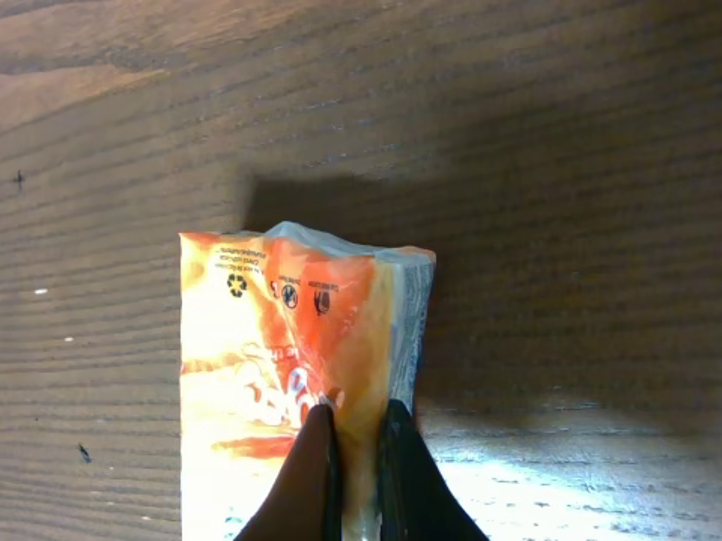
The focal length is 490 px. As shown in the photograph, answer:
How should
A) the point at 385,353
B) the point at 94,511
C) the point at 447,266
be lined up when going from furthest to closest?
the point at 94,511 > the point at 447,266 > the point at 385,353

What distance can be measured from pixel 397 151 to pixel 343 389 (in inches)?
2.12

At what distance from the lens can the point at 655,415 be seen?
0.097 metres

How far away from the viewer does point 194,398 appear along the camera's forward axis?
0.370ft

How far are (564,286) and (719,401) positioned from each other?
3.5cm

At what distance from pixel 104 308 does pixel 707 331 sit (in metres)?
0.148

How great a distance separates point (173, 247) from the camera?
0.429 ft

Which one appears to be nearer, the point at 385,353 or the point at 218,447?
the point at 385,353

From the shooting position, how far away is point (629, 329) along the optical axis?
0.317ft

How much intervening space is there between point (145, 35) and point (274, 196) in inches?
2.28

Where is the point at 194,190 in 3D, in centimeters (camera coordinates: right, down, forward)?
(-4.4, -2.1, 12.7)

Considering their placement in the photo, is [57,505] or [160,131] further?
[57,505]

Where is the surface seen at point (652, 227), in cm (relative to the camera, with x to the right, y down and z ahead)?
(5.6, -0.8, 9.4)

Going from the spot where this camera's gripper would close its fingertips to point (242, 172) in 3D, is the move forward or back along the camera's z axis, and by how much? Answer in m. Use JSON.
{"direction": "forward", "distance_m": 0.027}

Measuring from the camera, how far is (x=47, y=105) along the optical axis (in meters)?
0.141

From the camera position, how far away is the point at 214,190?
125 mm

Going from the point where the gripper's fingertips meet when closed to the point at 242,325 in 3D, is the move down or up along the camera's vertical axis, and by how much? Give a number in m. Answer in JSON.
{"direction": "up", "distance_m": 0.023}

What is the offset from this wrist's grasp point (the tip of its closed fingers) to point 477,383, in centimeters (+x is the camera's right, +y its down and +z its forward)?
(2.8, -1.0, 1.2)

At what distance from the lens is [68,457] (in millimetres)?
151

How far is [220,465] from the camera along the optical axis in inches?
4.43

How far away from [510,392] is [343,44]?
3.38 inches

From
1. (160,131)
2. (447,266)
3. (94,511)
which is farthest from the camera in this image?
(94,511)

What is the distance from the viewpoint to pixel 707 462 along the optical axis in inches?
3.71

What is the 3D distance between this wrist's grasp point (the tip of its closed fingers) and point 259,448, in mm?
25

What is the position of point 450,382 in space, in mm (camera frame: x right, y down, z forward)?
(20, 25, 109)

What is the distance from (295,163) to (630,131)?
0.071 metres
